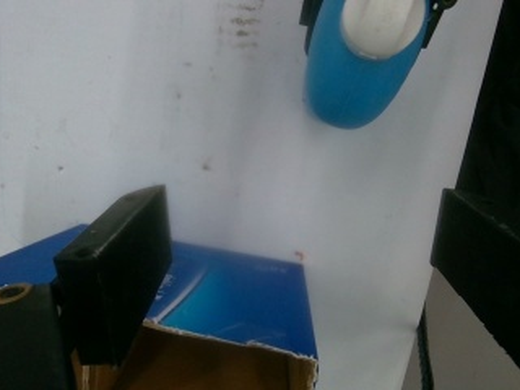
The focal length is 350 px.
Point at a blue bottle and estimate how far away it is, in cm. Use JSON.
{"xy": [368, 34], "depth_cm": 14.9}
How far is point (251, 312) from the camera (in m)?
0.260
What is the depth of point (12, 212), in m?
0.383
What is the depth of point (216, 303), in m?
0.265
